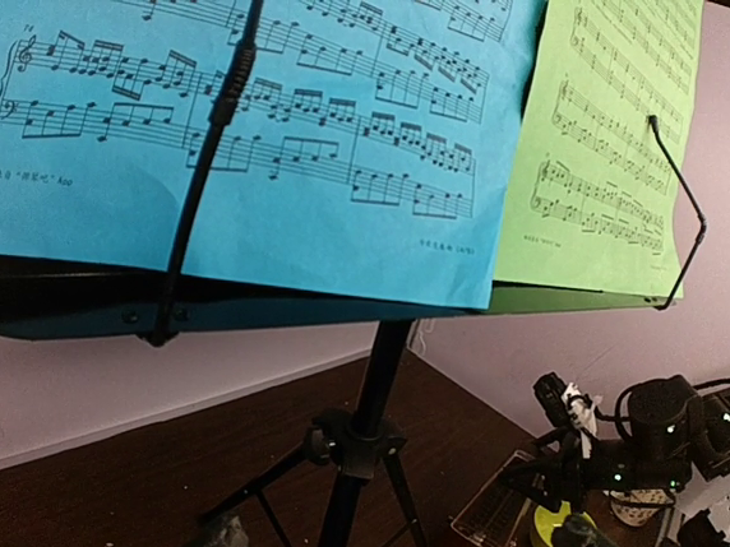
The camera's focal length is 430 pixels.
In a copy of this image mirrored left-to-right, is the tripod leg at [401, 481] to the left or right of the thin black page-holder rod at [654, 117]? right
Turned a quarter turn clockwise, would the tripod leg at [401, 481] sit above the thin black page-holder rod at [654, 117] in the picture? yes
